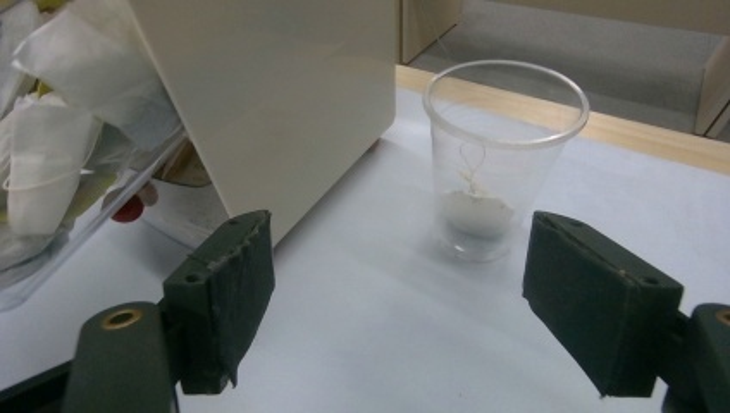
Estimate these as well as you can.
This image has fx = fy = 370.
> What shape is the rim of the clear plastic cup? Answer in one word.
Round
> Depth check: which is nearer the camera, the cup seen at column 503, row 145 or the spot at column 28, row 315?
The cup seen at column 503, row 145.
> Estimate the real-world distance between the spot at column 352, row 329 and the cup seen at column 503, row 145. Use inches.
5 inches.
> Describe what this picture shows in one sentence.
Two dark gripper fingers are open over a white surface, with a clear plastic cup holding something white beyond them and a pale box and a clear bin of whitish items to the left.
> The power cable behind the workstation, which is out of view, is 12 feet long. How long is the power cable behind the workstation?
The power cable is 12 feet long.
